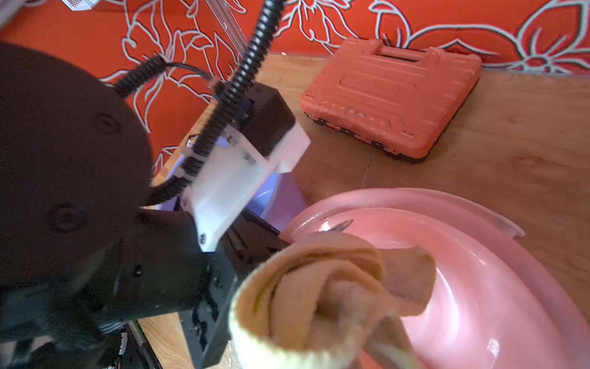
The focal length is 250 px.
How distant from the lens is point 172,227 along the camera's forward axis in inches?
5.24

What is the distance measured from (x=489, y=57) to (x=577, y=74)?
0.117m

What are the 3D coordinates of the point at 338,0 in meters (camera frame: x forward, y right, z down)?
(0.540, 0.095, -0.376)

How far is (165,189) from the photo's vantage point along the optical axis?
0.132m

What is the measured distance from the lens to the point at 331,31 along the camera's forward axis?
614 millimetres

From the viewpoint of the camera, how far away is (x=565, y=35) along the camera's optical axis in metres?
0.384

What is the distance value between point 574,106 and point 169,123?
858mm

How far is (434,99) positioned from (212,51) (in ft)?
2.045

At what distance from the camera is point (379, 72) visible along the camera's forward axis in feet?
1.582

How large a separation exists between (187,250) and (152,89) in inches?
27.03

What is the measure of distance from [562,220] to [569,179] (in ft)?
0.183

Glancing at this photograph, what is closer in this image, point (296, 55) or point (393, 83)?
point (393, 83)

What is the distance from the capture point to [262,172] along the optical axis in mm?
134

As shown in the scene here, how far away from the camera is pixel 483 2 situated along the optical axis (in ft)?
1.330

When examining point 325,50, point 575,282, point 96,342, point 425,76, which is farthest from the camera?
point 325,50

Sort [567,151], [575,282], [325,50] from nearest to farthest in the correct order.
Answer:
1. [575,282]
2. [567,151]
3. [325,50]

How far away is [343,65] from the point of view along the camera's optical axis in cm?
53.0

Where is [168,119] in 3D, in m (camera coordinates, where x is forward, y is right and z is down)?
(0.725, -0.377, -0.182)

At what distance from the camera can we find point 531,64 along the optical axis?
0.433m

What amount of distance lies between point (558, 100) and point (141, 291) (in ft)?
1.864

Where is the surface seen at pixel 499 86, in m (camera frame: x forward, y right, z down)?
(0.440, 0.346, -0.156)

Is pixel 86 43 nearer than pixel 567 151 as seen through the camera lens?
No

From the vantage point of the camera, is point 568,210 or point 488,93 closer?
point 568,210
